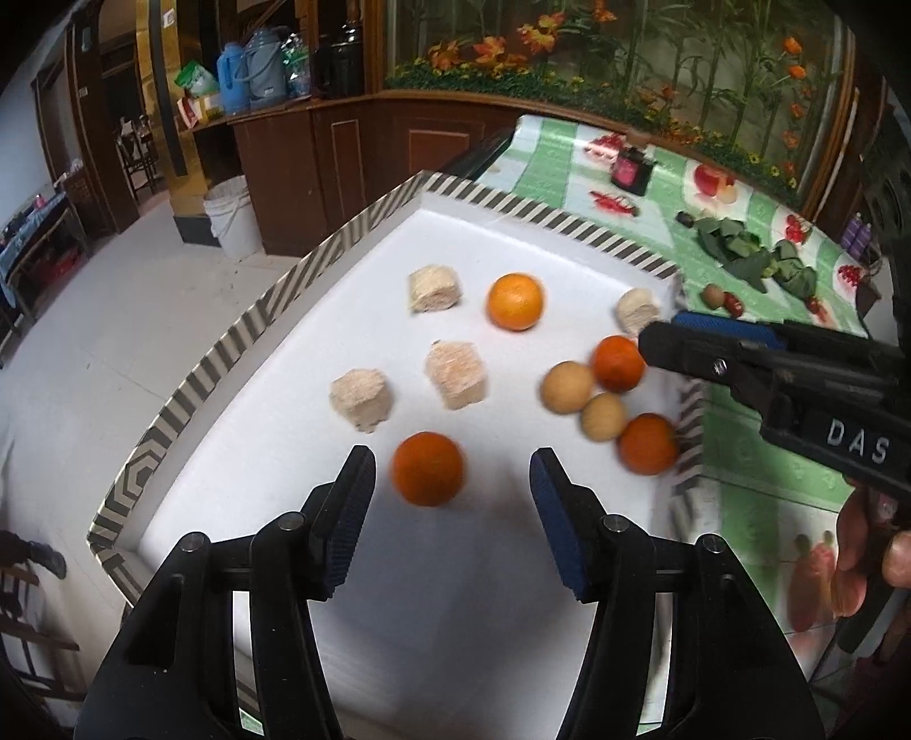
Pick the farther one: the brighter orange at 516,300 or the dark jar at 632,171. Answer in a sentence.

My answer is the dark jar.

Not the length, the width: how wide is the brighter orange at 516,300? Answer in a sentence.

It measures about 3.4cm.

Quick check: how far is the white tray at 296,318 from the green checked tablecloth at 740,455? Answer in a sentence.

I'd say 29.3cm.

